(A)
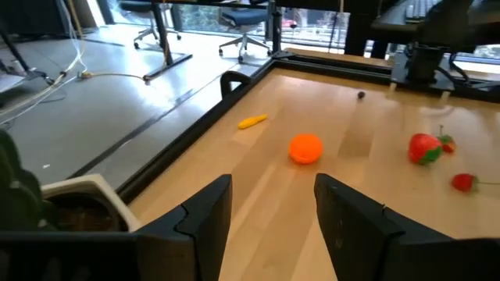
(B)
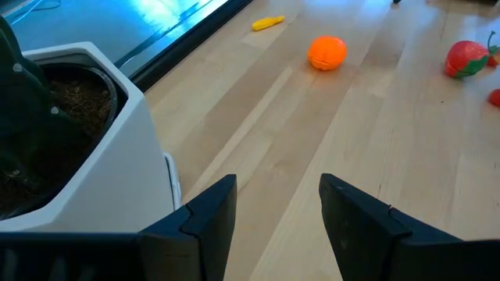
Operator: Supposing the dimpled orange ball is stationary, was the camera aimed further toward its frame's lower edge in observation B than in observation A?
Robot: yes
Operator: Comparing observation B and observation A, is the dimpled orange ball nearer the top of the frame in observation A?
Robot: no
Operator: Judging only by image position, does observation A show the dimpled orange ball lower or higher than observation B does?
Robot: lower
